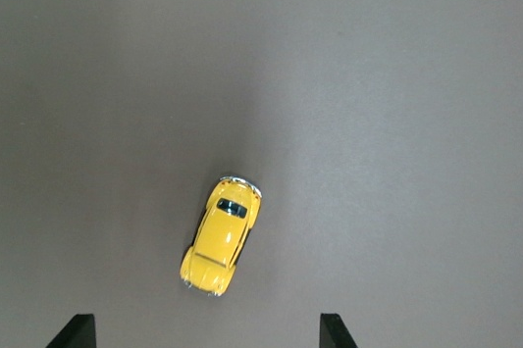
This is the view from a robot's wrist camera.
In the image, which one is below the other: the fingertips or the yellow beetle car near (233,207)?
the fingertips
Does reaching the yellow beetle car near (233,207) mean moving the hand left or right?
right
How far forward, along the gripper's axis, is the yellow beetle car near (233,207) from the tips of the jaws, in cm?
16.2
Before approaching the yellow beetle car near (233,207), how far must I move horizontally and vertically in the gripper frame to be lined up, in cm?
1.0 to the right; 2.3 up
